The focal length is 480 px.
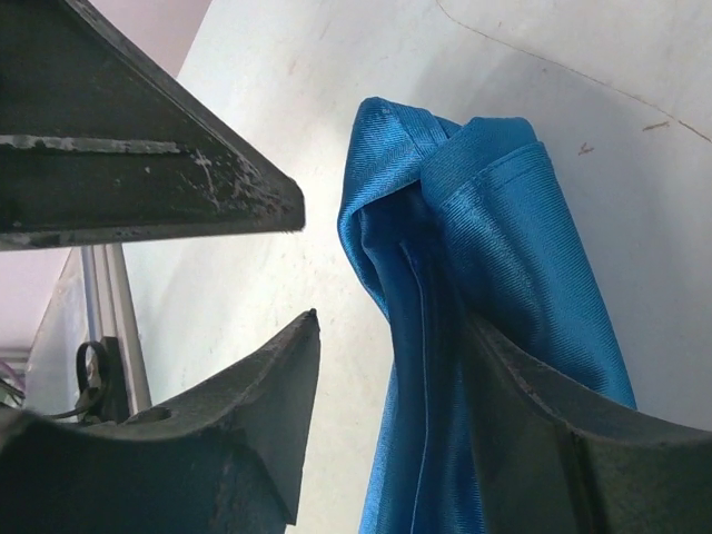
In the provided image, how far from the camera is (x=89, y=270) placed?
505 millimetres

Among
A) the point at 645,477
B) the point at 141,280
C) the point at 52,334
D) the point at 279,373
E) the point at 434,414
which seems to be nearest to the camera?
the point at 645,477

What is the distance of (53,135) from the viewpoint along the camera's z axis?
12.1 cm

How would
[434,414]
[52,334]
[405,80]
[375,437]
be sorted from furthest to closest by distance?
[52,334]
[405,80]
[375,437]
[434,414]

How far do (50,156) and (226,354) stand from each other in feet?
0.565

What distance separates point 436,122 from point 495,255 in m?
0.041

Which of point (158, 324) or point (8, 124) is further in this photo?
point (158, 324)

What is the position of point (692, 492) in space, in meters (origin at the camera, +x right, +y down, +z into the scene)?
(0.030, 0.020, 0.040)

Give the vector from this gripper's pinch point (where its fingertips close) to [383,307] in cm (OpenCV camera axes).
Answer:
(-0.2, -0.4, 0.6)

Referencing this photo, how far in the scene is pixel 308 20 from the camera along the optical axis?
272 mm

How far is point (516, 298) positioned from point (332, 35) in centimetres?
19.0

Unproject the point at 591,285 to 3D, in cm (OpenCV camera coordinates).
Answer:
(6.2, 0.5, 12.1)

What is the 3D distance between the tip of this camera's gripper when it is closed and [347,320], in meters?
0.057

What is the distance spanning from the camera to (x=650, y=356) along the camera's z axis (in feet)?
0.377

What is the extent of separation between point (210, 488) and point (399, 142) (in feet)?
0.329

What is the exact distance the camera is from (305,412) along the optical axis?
0.128 metres

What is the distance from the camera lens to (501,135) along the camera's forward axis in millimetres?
125

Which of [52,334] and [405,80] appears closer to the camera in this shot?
[405,80]

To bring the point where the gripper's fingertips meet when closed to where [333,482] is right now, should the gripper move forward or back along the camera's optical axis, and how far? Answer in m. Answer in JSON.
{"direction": "forward", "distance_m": 0.045}

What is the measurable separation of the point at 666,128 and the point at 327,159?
0.493ft

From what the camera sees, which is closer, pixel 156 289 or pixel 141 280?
pixel 156 289

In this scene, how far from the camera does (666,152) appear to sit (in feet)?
0.392

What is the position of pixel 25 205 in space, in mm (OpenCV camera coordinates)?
(-79, -15, 120)

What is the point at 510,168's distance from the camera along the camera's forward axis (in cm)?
12.2

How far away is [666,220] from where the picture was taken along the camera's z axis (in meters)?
0.117

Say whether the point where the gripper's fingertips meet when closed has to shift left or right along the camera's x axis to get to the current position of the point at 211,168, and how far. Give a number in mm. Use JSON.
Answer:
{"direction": "left", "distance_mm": 50}

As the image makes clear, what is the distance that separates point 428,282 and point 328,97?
138mm
